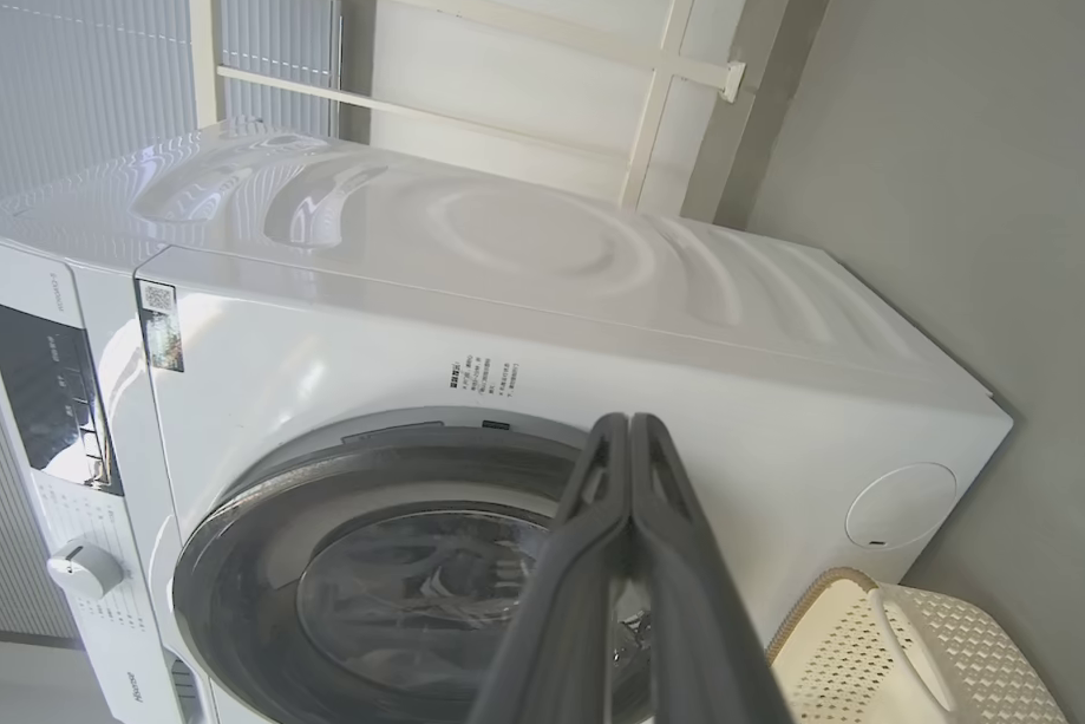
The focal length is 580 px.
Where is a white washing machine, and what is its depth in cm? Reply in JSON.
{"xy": [321, 332], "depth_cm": 37.4}
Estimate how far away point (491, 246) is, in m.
0.503
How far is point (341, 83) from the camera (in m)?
1.053
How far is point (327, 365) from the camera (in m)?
0.386
